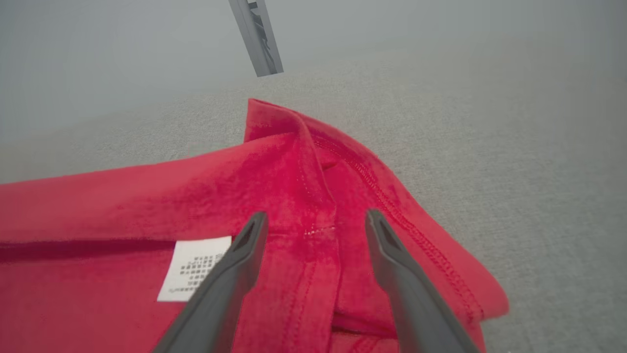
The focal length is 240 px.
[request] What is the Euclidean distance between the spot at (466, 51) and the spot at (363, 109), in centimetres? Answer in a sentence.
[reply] Measured in 3D, the distance from the spot at (466, 51) to the spot at (363, 109) is 17.7 cm.
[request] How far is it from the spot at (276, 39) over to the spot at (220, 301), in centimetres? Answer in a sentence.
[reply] Taking depth into account, the spot at (276, 39) and the spot at (220, 301) are 61.3 cm apart.
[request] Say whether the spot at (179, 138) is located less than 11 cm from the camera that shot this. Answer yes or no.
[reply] No
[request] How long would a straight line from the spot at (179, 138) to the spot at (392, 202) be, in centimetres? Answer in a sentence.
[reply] Taking depth into account, the spot at (179, 138) and the spot at (392, 202) are 21.3 cm apart.
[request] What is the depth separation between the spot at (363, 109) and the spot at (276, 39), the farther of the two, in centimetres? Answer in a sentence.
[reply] From the camera, the spot at (276, 39) is more distant than the spot at (363, 109) by 34.2 cm.
